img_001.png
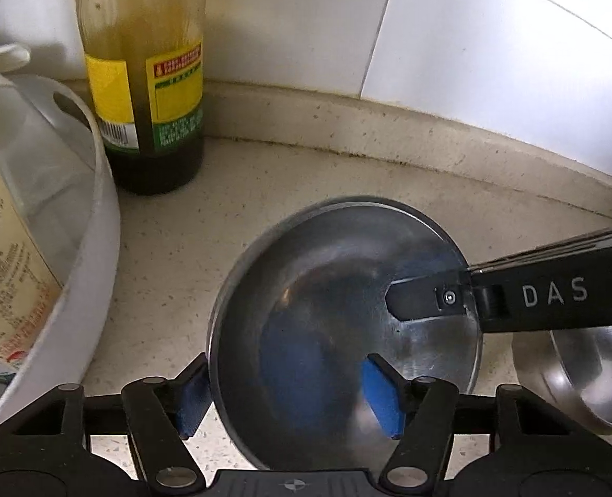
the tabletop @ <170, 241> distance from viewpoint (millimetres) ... 221
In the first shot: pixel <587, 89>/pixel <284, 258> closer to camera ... pixel <284, 258>
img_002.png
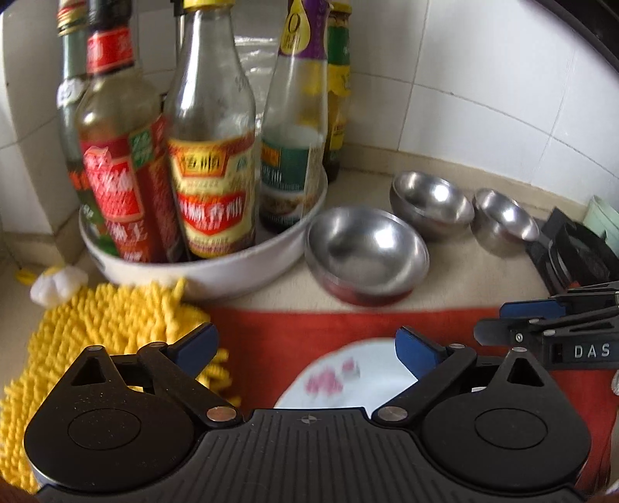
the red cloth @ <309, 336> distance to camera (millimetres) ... 242
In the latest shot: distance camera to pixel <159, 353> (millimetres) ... 87
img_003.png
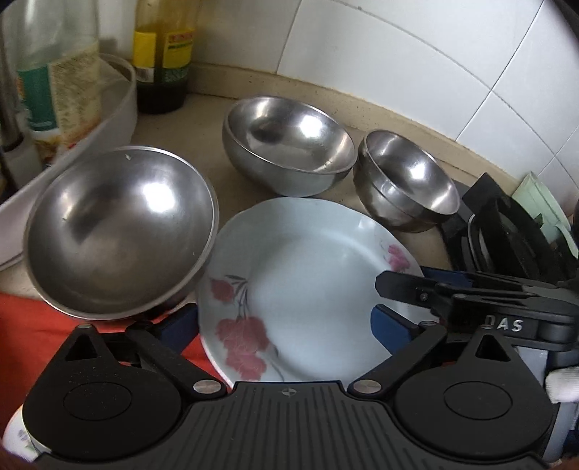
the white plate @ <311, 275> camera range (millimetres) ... 188
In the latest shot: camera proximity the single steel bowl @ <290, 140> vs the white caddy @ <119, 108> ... white caddy
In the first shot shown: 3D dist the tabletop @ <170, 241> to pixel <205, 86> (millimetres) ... 115
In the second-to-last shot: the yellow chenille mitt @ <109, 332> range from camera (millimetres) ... 196
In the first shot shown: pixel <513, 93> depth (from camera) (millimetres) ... 256
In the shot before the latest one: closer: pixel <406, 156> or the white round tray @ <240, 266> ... white round tray @ <240, 266>
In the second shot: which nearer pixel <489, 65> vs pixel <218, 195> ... pixel <218, 195>
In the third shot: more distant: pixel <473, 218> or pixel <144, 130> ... pixel <473, 218>
